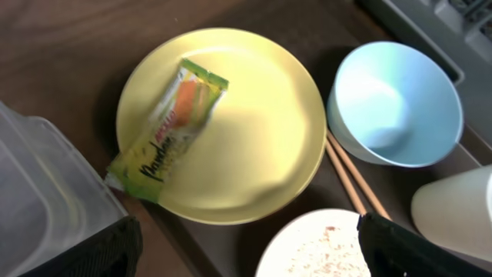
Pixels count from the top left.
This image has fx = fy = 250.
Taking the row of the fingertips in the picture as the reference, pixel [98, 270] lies below it.
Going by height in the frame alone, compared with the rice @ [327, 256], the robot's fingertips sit higher.
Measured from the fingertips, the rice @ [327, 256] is 152 mm away.
